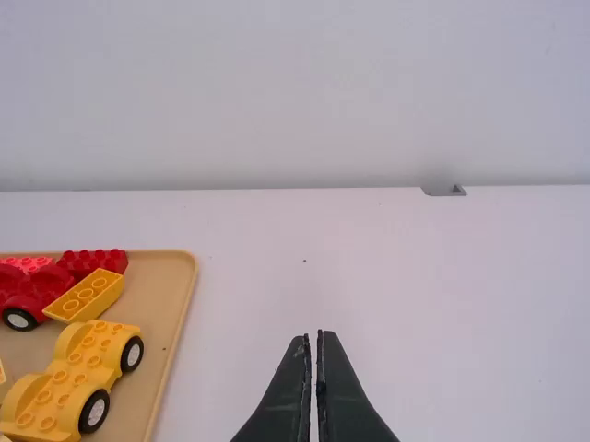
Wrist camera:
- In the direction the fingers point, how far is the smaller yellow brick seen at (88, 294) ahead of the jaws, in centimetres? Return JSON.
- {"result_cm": 20.0}
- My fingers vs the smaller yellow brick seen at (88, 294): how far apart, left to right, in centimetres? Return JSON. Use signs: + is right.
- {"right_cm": -20.1}
